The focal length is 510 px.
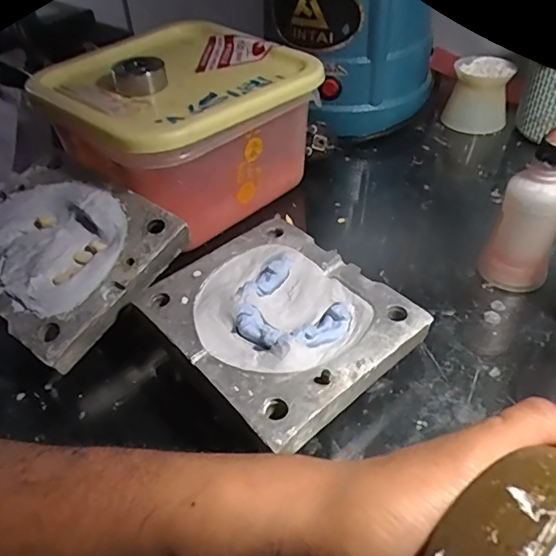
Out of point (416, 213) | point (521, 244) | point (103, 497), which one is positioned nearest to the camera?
point (103, 497)

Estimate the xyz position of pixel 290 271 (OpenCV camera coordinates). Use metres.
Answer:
(0.007, -0.004, 0.300)

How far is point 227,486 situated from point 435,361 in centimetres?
17.7

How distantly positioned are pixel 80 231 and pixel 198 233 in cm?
8.3

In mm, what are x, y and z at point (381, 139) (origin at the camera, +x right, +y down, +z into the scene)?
(99, -134, 488)

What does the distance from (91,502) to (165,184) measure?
0.636 ft

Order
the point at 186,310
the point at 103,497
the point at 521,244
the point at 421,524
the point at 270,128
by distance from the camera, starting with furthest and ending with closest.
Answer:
1. the point at 270,128
2. the point at 521,244
3. the point at 186,310
4. the point at 103,497
5. the point at 421,524

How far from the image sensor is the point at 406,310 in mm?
275

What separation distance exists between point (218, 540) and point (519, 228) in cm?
25.5

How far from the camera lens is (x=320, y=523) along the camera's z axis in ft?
0.483

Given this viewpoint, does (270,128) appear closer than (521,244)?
No

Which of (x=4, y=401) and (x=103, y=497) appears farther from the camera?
(x=4, y=401)

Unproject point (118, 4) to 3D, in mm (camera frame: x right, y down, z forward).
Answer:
(-273, -468, 869)

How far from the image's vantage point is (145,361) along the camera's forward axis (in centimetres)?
34.6

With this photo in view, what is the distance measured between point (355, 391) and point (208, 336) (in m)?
0.081

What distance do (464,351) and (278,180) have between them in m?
0.192

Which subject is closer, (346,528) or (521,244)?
(346,528)

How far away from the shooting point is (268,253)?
314 mm

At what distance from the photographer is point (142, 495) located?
16.2 cm

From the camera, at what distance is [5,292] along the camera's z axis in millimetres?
297

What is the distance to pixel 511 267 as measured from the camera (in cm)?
33.1

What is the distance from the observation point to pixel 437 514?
5.67 inches

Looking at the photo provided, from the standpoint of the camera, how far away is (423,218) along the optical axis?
1.318ft
